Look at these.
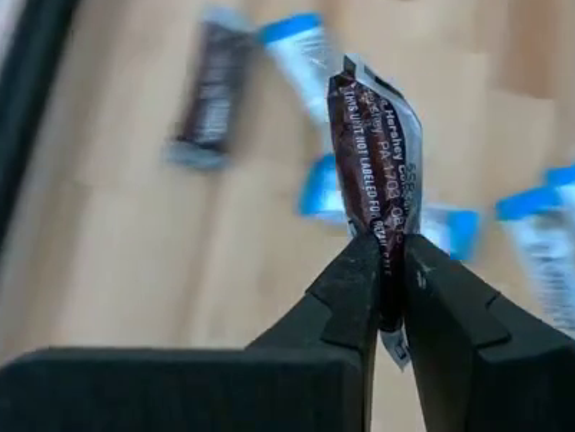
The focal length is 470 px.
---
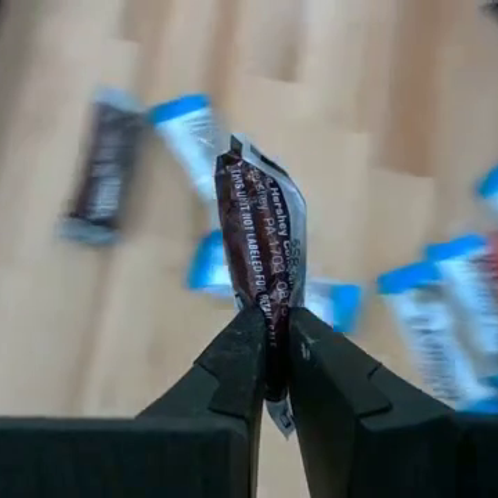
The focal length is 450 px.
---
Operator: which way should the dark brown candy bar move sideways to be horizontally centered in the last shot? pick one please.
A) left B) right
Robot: B) right
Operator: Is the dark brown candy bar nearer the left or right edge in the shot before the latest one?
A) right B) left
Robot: B) left
